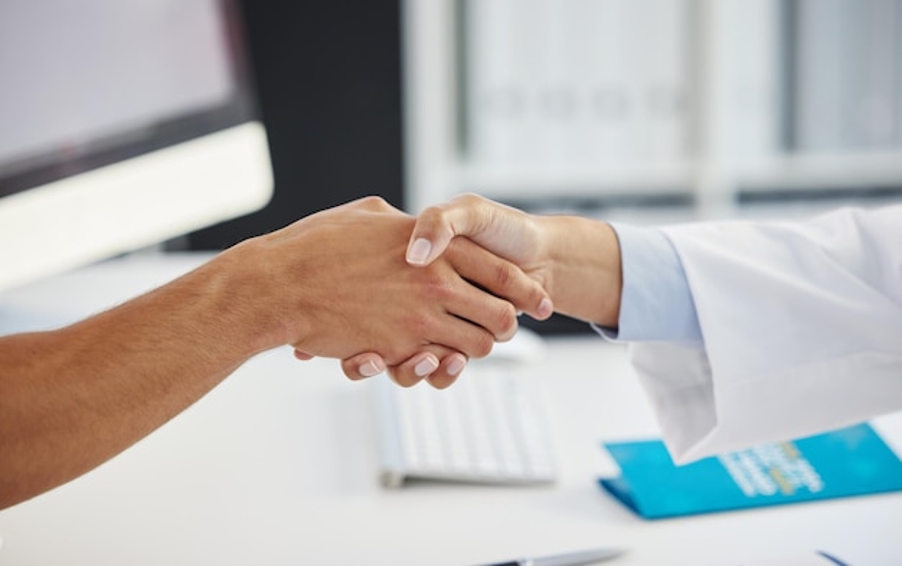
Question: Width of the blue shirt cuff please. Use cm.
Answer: 7.4 cm

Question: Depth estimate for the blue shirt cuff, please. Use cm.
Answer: 111.2 cm

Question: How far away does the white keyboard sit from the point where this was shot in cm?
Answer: 113.6 cm

